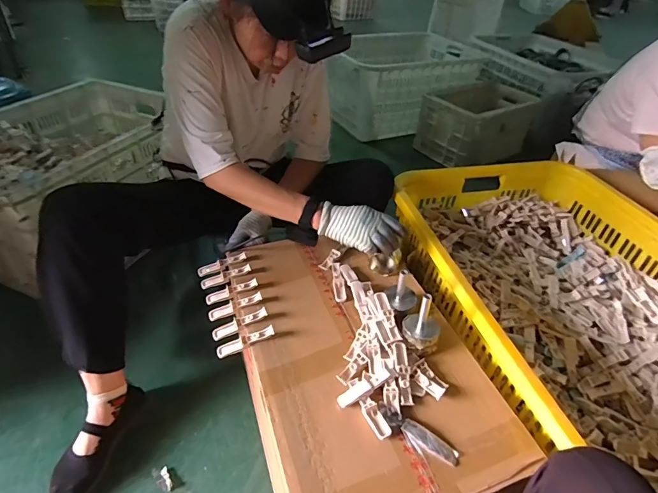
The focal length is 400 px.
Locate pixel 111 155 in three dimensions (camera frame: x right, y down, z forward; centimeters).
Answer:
(-61.2, -25.6, 112.3)

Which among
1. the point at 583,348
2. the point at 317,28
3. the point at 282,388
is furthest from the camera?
the point at 583,348

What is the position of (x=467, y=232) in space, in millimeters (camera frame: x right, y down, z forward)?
(372, -38, 1070)

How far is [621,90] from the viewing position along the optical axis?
1.14 m

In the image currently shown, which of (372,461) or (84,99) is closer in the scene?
(372,461)

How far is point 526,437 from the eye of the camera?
0.57 meters

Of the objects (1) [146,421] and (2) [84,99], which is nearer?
(1) [146,421]

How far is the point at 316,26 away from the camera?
706 mm

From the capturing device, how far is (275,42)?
72.3 centimetres

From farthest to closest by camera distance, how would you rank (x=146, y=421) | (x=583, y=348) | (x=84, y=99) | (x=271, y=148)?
(x=84, y=99)
(x=271, y=148)
(x=146, y=421)
(x=583, y=348)

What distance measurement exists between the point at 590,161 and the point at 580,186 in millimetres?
198

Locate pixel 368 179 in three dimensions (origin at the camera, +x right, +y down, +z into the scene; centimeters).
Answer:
(9.7, -16.5, 98.7)

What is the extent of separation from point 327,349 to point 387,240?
0.23 meters

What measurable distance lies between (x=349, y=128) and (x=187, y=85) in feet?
4.77

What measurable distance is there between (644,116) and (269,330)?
1.12 metres

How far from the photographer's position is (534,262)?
100.2 cm

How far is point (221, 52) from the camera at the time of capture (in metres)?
0.81

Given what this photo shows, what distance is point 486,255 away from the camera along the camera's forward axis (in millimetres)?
1004

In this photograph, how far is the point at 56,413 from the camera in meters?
0.89

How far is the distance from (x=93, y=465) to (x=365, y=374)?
58.1 cm

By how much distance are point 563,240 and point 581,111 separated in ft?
1.61

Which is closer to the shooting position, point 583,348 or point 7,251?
point 583,348

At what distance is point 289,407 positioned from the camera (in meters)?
0.58
